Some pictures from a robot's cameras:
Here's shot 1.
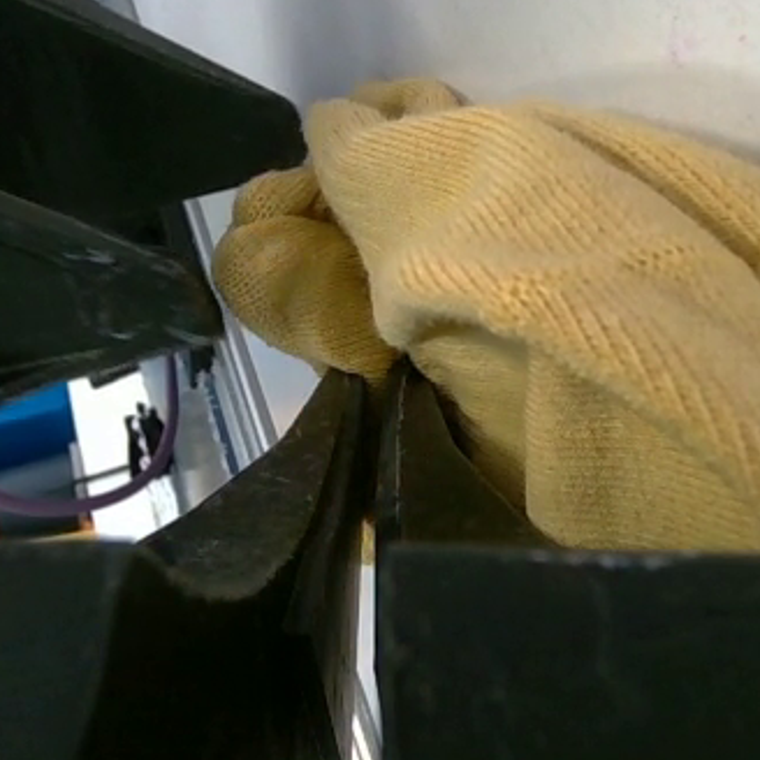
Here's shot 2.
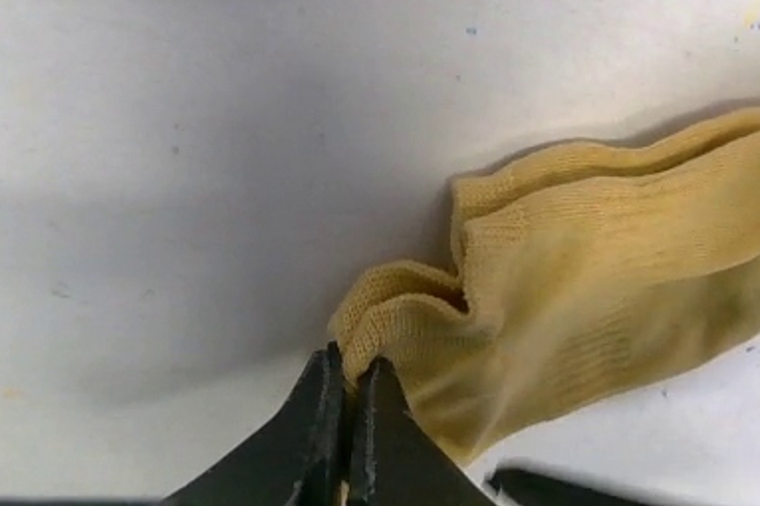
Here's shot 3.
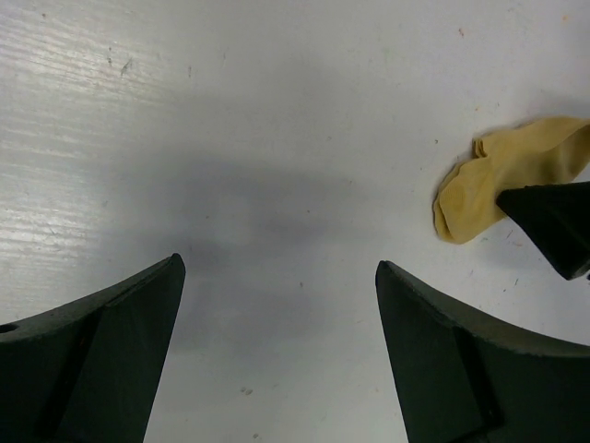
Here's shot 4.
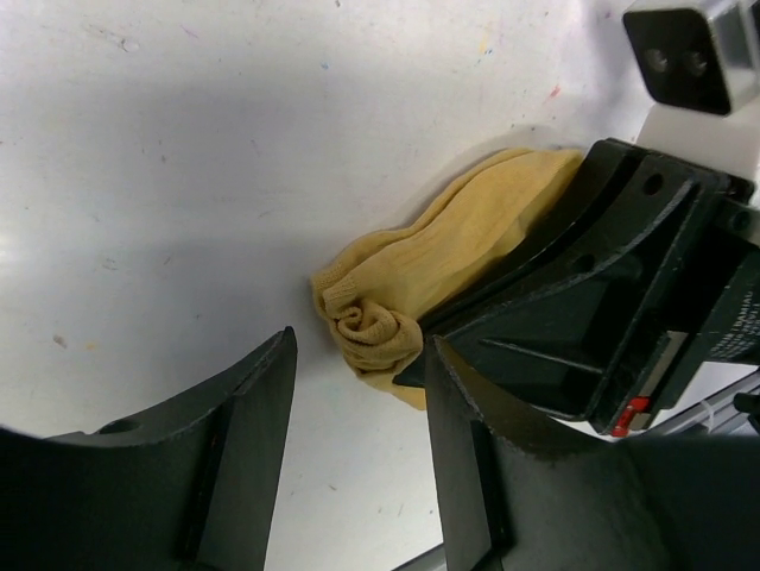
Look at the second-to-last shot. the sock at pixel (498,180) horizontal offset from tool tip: Right 162 mm
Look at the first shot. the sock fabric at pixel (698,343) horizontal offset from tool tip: Right 26 mm
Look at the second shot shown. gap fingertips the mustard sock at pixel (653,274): 63 mm
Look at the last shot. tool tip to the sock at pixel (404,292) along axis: 26 mm
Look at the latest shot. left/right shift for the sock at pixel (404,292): Right 15 mm
